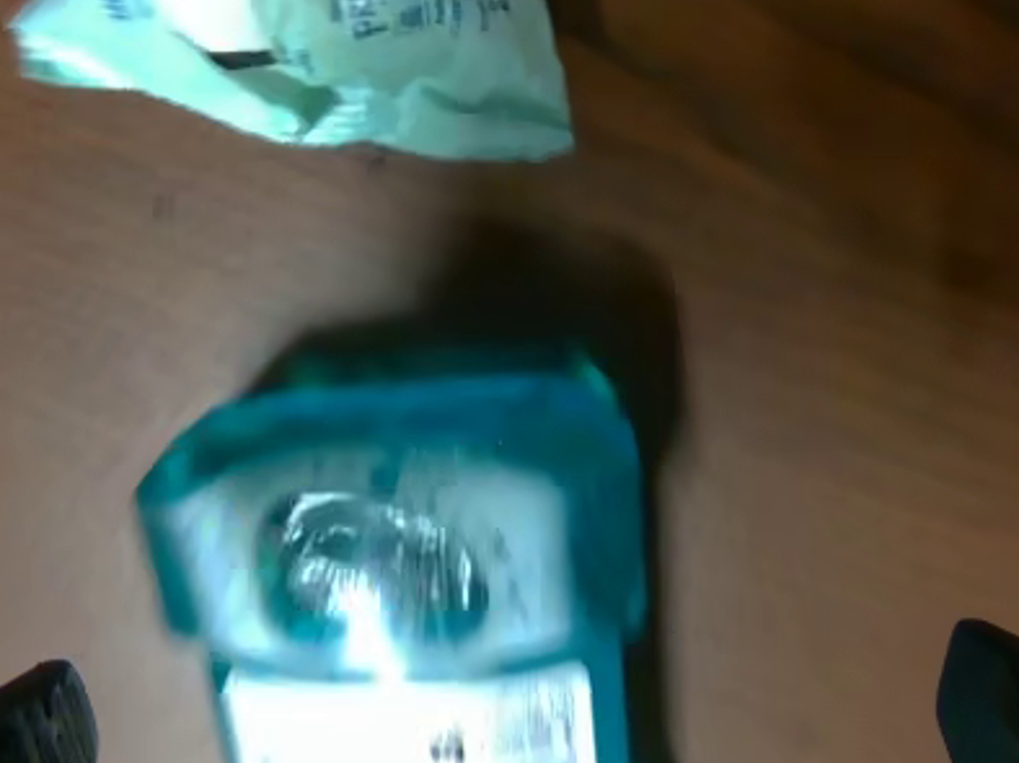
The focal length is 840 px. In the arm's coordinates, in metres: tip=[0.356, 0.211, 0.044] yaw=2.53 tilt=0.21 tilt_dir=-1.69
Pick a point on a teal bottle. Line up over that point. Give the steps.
Teal bottle: at (391, 518)
Spot straight below the gripper: (505, 637)
Error right in the picture ≈ -0.015 m
Error up in the picture ≈ 0.016 m
Picture right, in the arm's axes = (cos(yaw), sin(yaw)) = (cos(2.53), sin(2.53)) = (-0.819, 0.574)
Picture up, in the arm's axes = (-sin(yaw), cos(yaw)) = (-0.574, -0.819)
Move = error right × picture right + error up × picture up = -0.015 × (-0.819, 0.574) + 0.016 × (-0.574, -0.819) = (0.003, -0.022) m
Target = tip + move = (0.356, 0.211) + (0.003, -0.022) = (0.359, 0.189) m
Distance to move = √(0.003² + (-0.022)²) = 0.022 m
Lined up before moving (within 0.02 m)? 0.022 ≥ 0.02, so no
